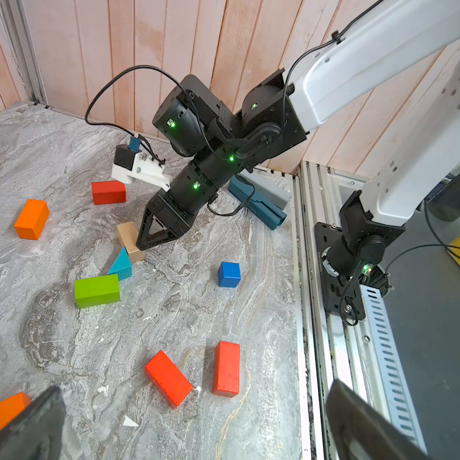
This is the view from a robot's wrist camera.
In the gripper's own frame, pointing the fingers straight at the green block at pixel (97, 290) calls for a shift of 137 mm left and 139 mm down.
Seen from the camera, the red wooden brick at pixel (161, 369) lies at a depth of 333 mm.
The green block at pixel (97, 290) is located 313 mm from the end effector's fingertips.
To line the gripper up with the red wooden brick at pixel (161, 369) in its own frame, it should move 43 mm left and 196 mm down.
